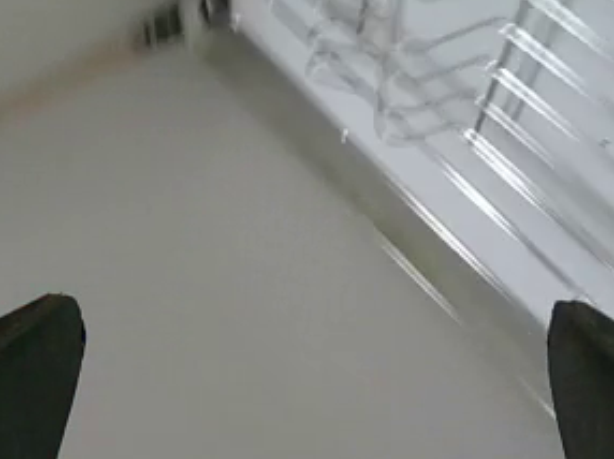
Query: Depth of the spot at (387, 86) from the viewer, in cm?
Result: 61.6 cm.
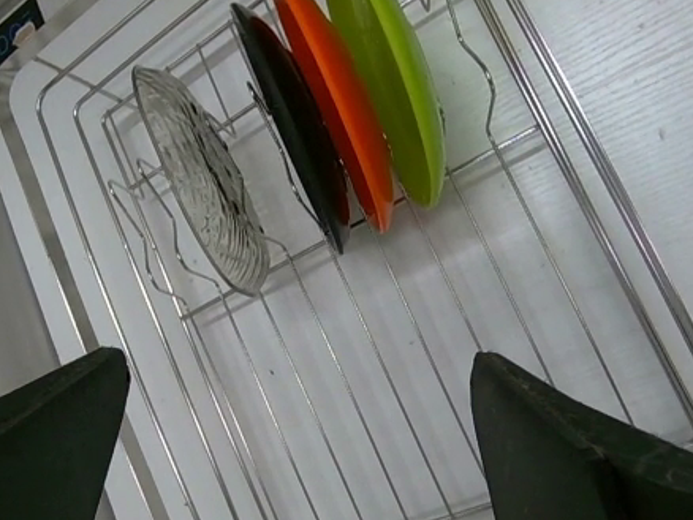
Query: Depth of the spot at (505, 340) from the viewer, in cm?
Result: 39.5 cm.
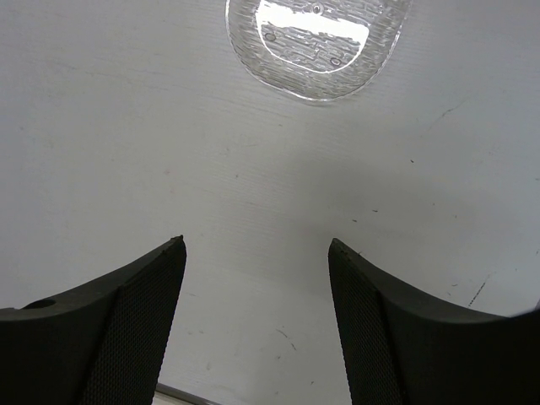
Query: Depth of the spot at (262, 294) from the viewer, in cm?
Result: 37.7 cm.
